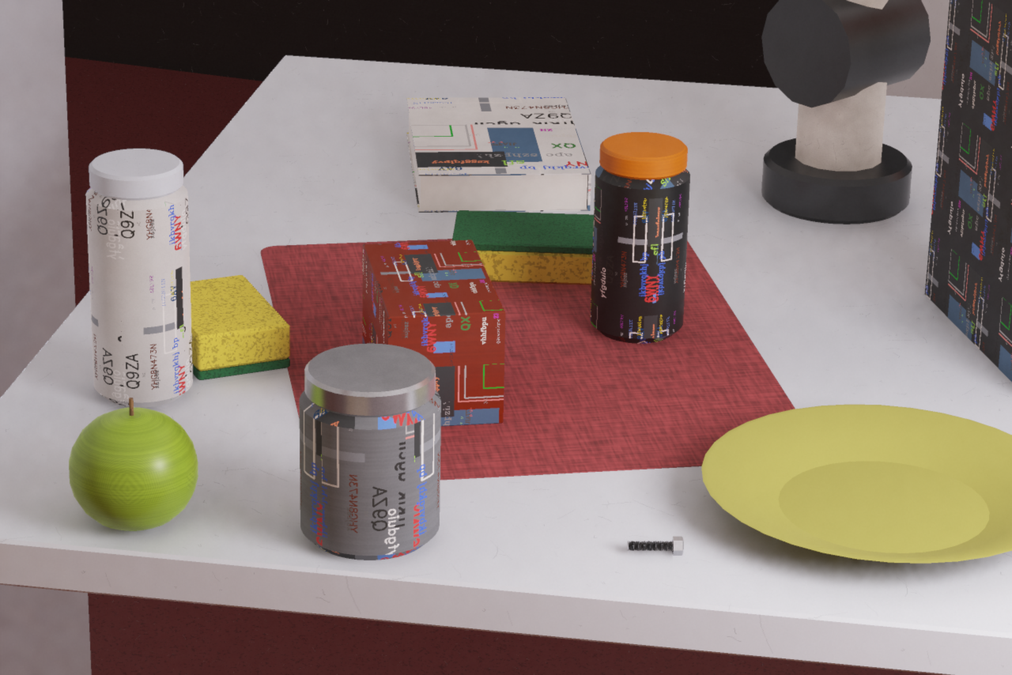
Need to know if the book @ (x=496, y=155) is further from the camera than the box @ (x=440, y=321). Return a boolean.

true

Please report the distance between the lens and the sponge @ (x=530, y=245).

1.91 meters

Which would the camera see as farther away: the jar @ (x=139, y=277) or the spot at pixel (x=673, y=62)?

the spot at pixel (x=673, y=62)

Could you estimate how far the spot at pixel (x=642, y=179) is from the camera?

1.78 meters

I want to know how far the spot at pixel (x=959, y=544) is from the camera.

1.55 meters

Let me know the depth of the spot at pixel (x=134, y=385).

1.70 meters

